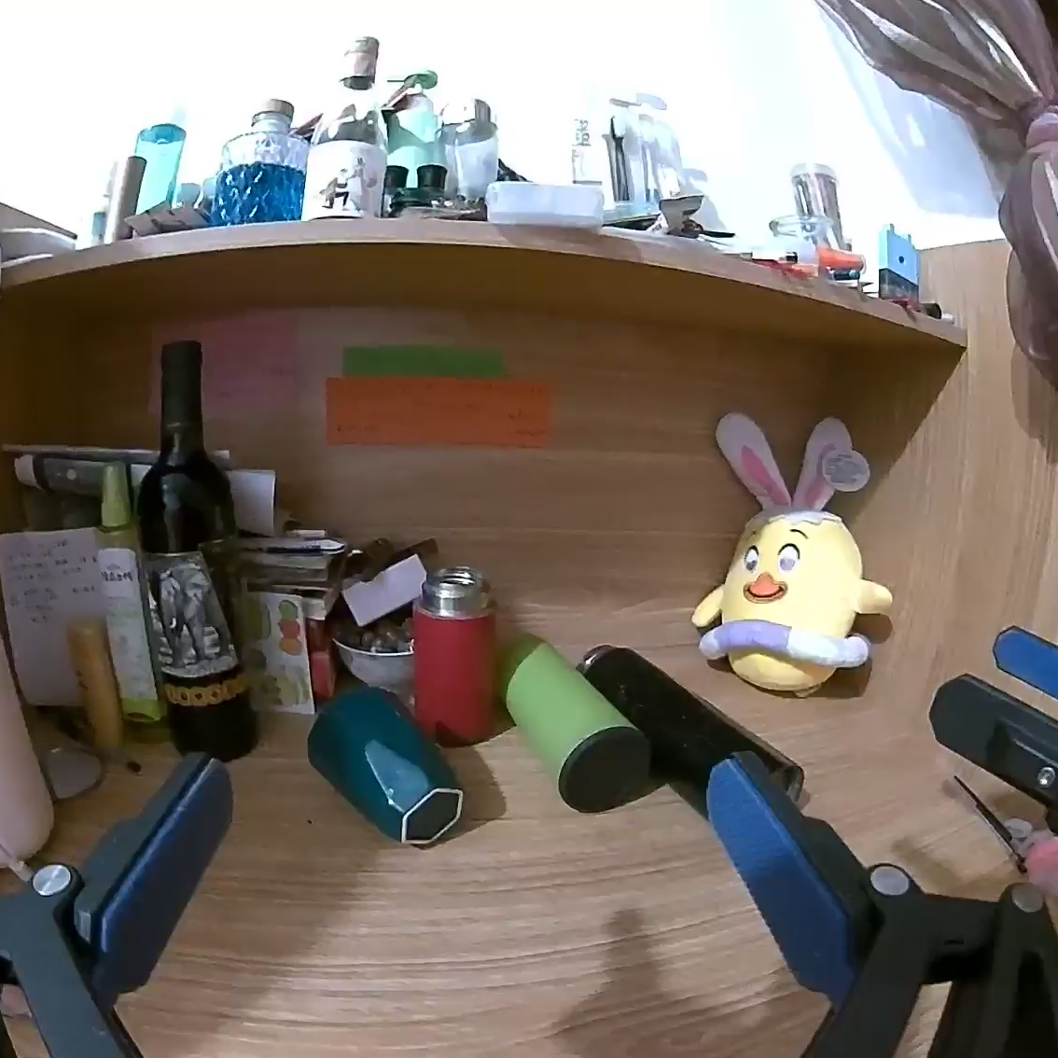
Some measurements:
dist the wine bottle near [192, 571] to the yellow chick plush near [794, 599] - 48.1 centimeters
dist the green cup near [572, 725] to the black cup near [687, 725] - 7.8 centimeters
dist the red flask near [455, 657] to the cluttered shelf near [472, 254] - 26.7 centimeters
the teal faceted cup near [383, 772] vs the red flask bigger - the red flask
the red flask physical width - 5.9 centimeters
